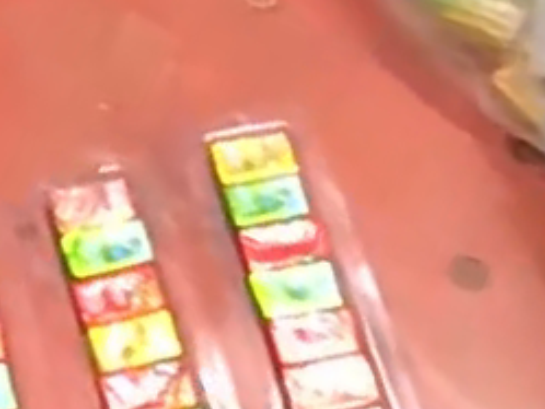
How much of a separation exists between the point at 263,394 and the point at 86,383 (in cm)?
5.2

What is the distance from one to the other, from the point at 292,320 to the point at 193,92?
97 mm

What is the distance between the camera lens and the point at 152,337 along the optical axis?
0.397 metres

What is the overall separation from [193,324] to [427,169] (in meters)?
0.102

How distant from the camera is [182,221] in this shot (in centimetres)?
42.3

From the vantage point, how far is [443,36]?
1.543ft

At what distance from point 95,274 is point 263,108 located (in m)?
0.087

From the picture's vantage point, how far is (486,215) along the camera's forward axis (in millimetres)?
447

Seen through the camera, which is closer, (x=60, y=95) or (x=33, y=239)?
(x=33, y=239)

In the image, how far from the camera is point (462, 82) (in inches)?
18.19

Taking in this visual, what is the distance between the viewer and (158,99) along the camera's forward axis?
18.09 inches

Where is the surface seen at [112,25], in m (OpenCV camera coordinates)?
(-0.058, -0.065, 0.485)

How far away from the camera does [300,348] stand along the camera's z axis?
1.312ft

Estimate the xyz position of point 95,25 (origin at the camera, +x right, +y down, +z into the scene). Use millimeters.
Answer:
(-64, -65, 484)

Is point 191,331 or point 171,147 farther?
point 171,147

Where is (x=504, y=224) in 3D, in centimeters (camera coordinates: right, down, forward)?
(7.7, 0.7, 44.6)

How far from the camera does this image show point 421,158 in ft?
1.480

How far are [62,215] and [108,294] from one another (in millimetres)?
33

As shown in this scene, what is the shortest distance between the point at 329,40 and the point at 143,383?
15.1cm

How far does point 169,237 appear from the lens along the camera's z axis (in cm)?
41.9
